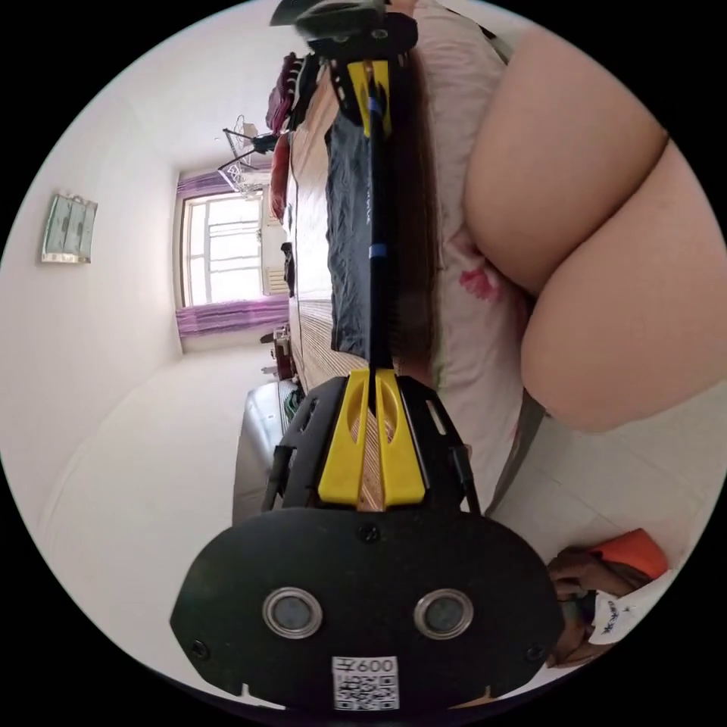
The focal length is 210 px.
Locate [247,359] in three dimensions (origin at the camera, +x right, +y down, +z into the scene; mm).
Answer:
(-2490, -217, 4012)

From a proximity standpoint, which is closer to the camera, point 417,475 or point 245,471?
point 417,475

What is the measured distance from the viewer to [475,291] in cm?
23.5

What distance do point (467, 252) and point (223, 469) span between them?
7.420 feet

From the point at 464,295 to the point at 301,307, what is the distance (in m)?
1.331

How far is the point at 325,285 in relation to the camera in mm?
763

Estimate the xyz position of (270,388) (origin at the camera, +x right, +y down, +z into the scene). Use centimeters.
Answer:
(-142.1, 26.4, 293.4)

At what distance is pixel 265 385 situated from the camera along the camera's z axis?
3.060 m

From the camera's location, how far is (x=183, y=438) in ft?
6.054

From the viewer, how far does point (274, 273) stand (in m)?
4.672

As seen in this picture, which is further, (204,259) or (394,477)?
(204,259)

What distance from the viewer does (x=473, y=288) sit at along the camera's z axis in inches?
9.25

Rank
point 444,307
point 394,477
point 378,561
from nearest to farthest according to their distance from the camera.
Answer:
1. point 378,561
2. point 394,477
3. point 444,307

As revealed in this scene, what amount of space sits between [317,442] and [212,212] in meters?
6.543

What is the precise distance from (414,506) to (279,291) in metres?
5.614

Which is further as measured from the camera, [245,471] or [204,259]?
[204,259]

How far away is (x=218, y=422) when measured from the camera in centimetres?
221.4

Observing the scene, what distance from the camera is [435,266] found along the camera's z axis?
0.781ft

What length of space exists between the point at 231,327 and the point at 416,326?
5414mm

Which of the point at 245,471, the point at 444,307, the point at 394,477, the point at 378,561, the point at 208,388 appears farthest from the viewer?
the point at 208,388

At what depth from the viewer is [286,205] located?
64.15 inches

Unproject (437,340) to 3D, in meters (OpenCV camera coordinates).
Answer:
(0.087, -0.037, 0.263)

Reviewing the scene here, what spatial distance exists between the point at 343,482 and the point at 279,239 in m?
5.792
